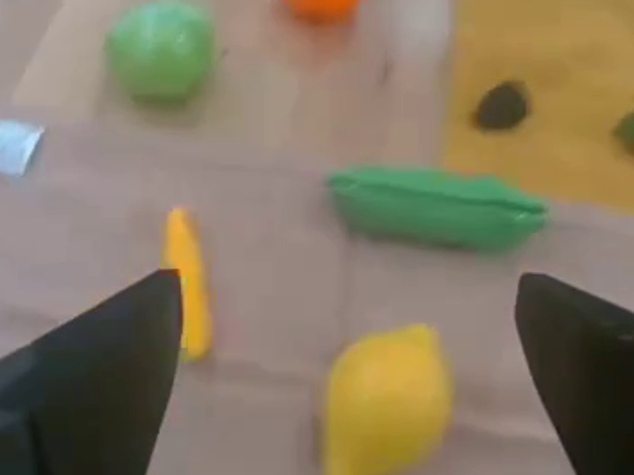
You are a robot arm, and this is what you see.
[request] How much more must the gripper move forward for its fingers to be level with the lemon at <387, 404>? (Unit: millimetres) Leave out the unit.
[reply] 60
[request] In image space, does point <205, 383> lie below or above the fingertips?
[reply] Below.
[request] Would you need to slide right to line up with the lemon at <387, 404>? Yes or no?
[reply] Yes.
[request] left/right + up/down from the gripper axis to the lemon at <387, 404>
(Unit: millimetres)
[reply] right 19; down 71
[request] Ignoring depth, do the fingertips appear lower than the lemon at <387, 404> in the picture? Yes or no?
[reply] No.
